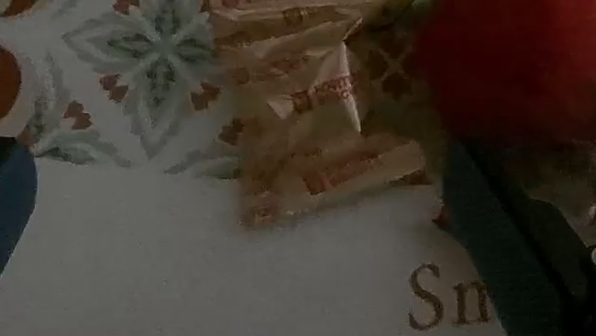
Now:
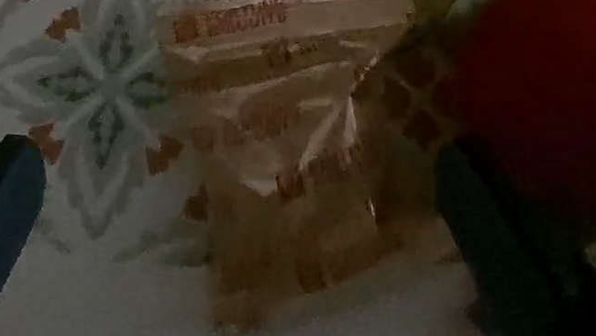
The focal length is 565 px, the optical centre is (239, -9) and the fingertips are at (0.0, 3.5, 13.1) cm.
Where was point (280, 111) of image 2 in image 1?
[295, 55]
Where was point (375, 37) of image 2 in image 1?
[360, 8]
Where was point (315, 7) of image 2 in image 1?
out of view
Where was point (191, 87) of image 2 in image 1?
[229, 42]
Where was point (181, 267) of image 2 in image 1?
[216, 179]
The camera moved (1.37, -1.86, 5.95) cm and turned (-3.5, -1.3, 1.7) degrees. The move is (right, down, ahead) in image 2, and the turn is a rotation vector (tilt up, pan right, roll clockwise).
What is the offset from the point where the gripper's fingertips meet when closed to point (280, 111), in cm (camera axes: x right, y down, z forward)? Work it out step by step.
Same point in image 1: (295, 55)
Lens distortion: small
Without the rotation = (295, 55) rotated by (3.5, 1.3, -1.7) degrees = (309, 18)
Parallax in y = 18 - 111 = -93 px
Pixels from centre = 18 - (-9) = 27 px
Depth = (focal length * move down - pixels from centre * move ahead) / parallax = (565 * (-1.86) - 27 * 5.95) / (-93) = (-1050.9 - 160.65) / (-93) = -1211.55 / (-93) = 13.0 cm
Right of the camera = (x - centre x) * depth / focal length = (280 - 239) * 13.0 / 565 = 0.9 cm
Down from the camera = (y - centre y) * depth / focal length = (111 - (-9)) * 13.0 / 565 = 2.8 cm
Offset = (right, down, depth) - fingertips = (0.9, 2.8, 13.0) - (0.0, 3.5, 13.1) = (0.9, -0.7, -0.1) cm
Between the fingers? yes
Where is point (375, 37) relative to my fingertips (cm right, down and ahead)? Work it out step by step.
Same point in image 1: (360, 8)
Lens distortion: small
Without the rotation = (360, 8) rotated by (3.5, 1.3, -1.7) degrees = (373, -30)
Parallax in y = -30 - 37 = -67 px
Pixels from centre = -30 - (-9) = -21 px
Depth = (focal length * move down - pixels from centre * move ahead) / parallax = (565 * (-1.86) - (-21) * 5.95) / (-67) = (-1050.9 - (-124.95)) / (-67) = -925.95 / (-67) = 13.8 cm
Right of the camera = (x - centre x) * depth / focal length = (375 - 239) * 13.8 / 565 = 3.3 cm
Down from the camera = (y - centre y) * depth / focal length = (37 - (-9)) * 13.8 / 565 = 1.1 cm
Offset = (right, down, depth) - fingertips = (3.3, 1.1, 13.8) - (0.0, 3.5, 13.1) = (3.3, -2.4, 0.7) cm
Between the fingers? no
